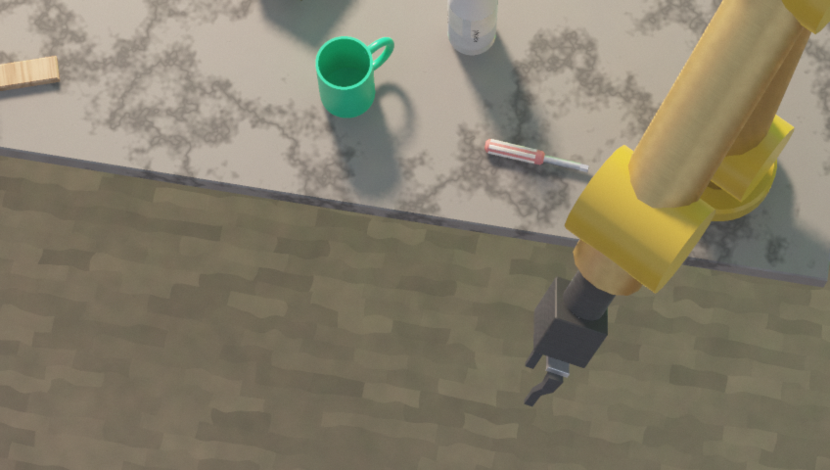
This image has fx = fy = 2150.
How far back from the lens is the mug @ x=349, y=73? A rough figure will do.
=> 2.5 m
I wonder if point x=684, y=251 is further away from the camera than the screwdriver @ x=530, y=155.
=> no
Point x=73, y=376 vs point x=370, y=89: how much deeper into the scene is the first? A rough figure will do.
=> 0.8 m
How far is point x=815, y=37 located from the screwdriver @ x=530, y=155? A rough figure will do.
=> 0.4 m
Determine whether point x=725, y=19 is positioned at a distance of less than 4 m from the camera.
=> yes
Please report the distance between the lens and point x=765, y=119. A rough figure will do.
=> 2.3 m
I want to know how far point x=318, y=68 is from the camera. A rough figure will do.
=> 2.4 m
